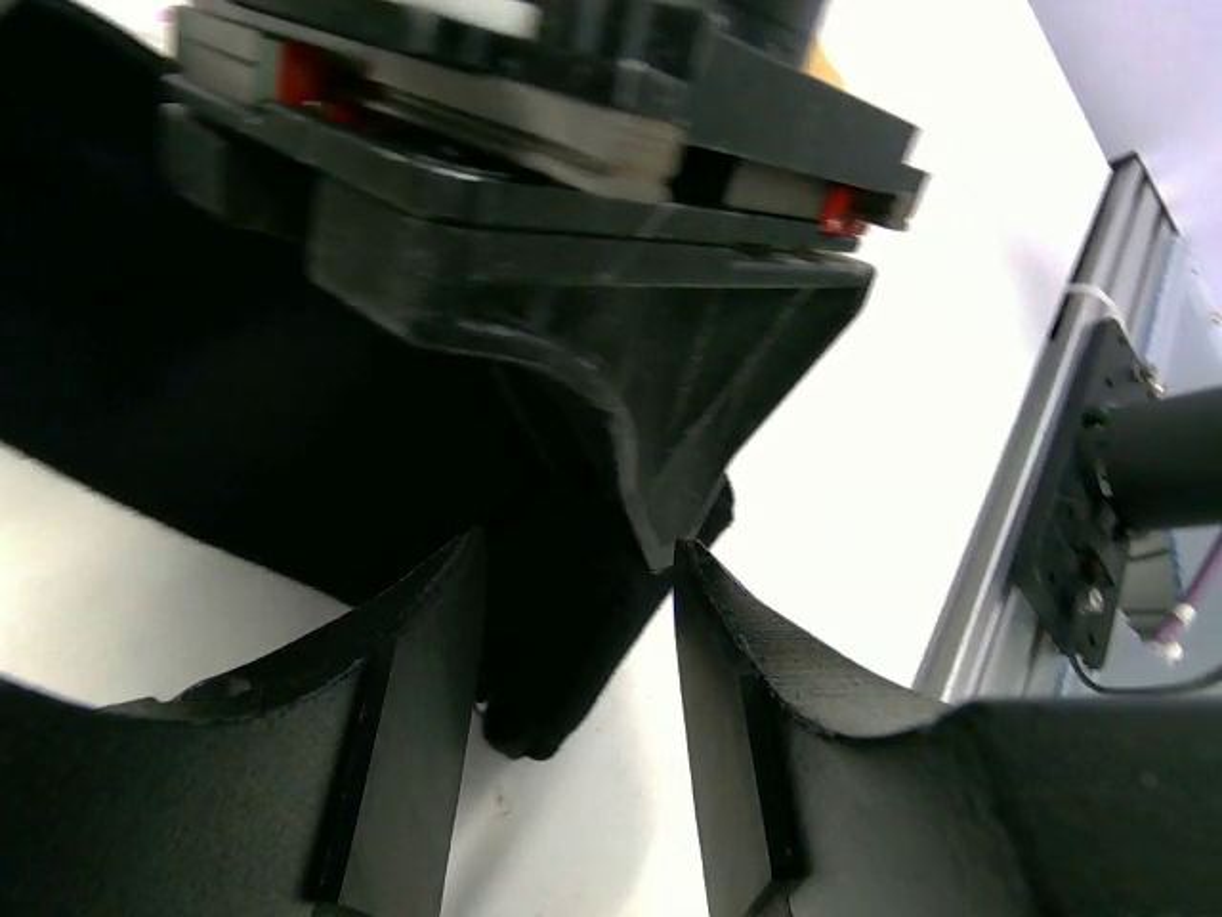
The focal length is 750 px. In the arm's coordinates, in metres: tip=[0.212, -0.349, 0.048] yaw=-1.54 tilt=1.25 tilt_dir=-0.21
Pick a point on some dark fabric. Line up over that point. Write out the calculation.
Dark fabric: pixel (180, 373)
Going straight down, the gripper lands at: (519, 566)
Gap right in the picture ≈ -0.072 m
Gap up in the picture ≈ 0.031 m
Picture right, in the arm's axes = (cos(yaw), sin(yaw)) = (cos(-1.54), sin(-1.54)) = (0.031, -1.000)
Picture up, in the arm's axes = (-sin(yaw), cos(yaw)) = (1.000, 0.031)
Move = gap right · picture right + gap up · picture up = -0.072 · (0.031, -1.000) + 0.031 · (1.000, 0.031) = (0.029, 0.073) m
Goal = tip + move = (0.212, -0.349) + (0.029, 0.073) = (0.241, -0.276) m
Length of the move = √(0.029² + 0.073²) = 0.079 m
Lined up already (within 0.02 m)? 0.079 ≥ 0.02, so no
